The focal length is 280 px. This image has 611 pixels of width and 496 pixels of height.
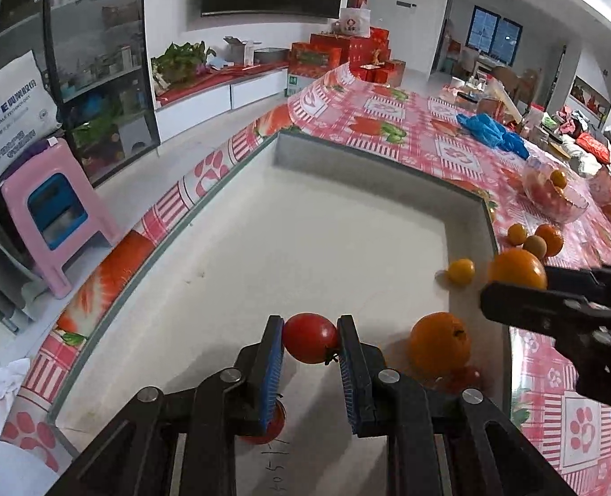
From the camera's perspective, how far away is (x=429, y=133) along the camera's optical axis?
15.74 inches

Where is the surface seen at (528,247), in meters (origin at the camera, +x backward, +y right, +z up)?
(-0.216, 0.230, 0.001)

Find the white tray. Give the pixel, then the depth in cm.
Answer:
[309, 225], 21.7 cm

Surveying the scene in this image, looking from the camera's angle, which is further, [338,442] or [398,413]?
[338,442]

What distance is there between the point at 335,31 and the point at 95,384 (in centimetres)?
336.7

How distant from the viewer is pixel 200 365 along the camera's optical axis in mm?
135

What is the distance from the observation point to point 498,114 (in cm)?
82.2

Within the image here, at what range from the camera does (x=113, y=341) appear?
113 millimetres

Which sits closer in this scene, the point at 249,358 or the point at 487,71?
the point at 249,358

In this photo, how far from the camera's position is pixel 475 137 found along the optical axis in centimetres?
43.6

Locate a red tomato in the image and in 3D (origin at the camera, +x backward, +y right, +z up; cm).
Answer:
(309, 337), at (-11.2, 0.1, -3.8)

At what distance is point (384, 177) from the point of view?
0.245 meters

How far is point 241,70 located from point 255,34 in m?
0.536

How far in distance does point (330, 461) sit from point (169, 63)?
1761 mm

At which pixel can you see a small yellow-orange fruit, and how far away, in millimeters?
(461, 270), 182 millimeters

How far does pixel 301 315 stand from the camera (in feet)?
0.396

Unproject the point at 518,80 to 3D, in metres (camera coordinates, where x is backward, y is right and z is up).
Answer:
(-3.094, 3.753, 3.028)

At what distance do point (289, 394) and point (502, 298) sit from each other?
113mm

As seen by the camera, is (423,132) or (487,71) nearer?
(423,132)

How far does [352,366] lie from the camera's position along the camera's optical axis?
87 mm
